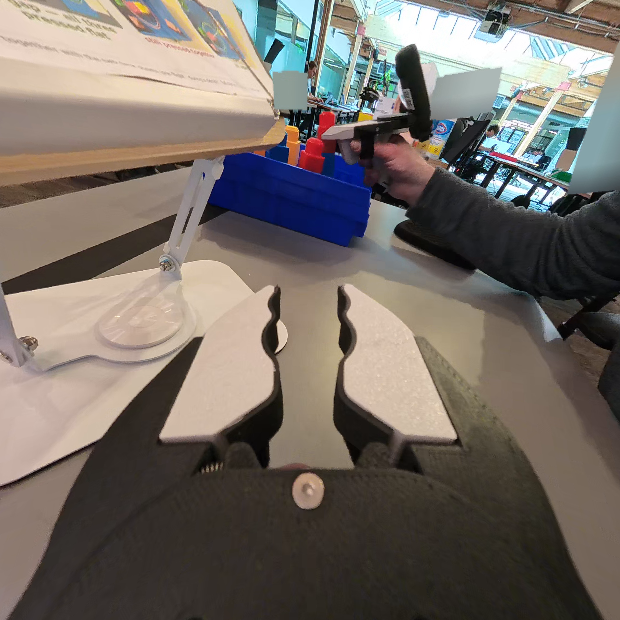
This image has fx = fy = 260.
Looking through the camera, the bin at x=292, y=198 is about 0.417 meters away.
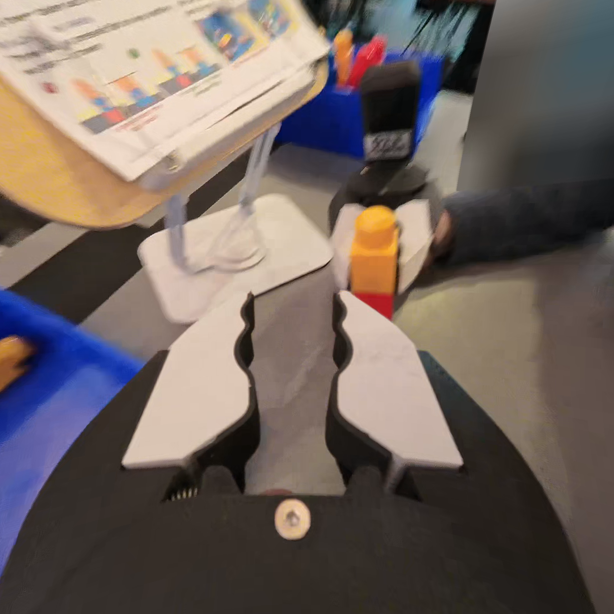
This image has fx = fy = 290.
Looking through the camera, the surface at x=116, y=568 is about 0.040 meters away.
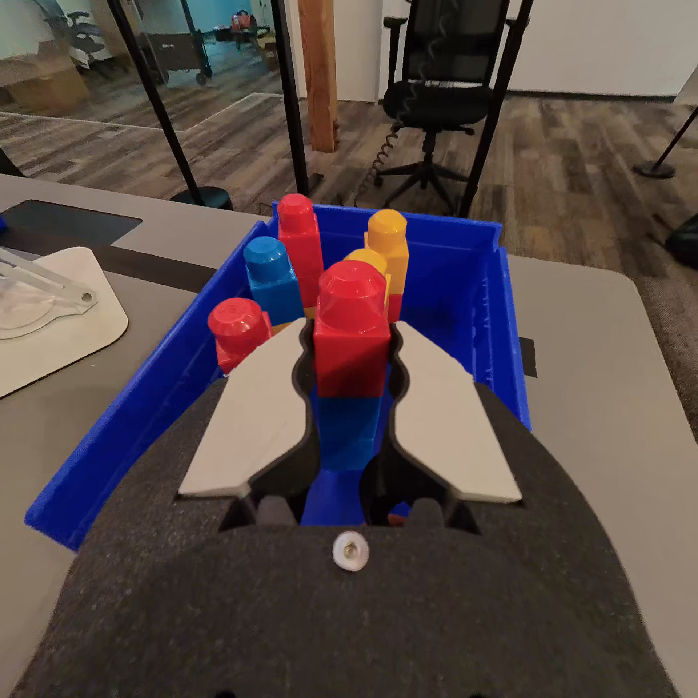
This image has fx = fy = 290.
Looking through the camera, the blue bin at x=113, y=408 is about 0.156 meters away.
